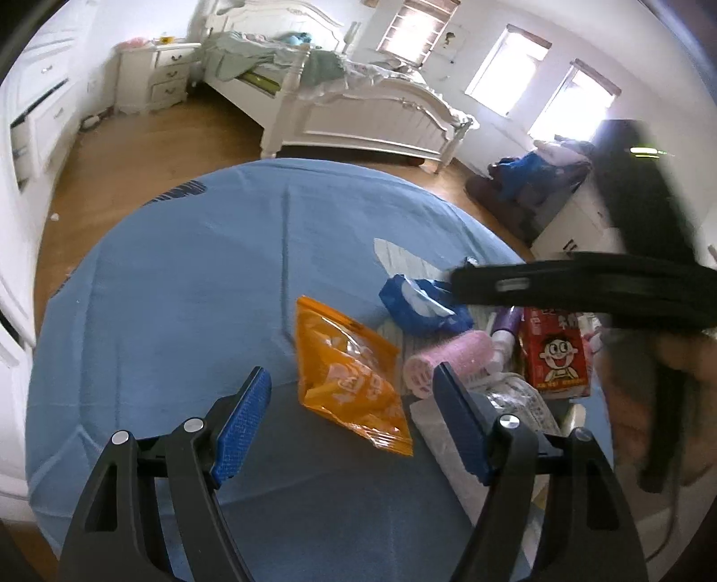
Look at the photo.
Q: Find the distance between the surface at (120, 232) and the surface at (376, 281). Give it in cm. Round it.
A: Approx. 19 cm
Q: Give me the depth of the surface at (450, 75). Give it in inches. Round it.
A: Approx. 105 in
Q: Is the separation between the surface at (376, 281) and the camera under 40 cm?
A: Yes
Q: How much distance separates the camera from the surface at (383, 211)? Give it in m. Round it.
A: Approx. 0.27 m
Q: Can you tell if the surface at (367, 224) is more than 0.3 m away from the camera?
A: No
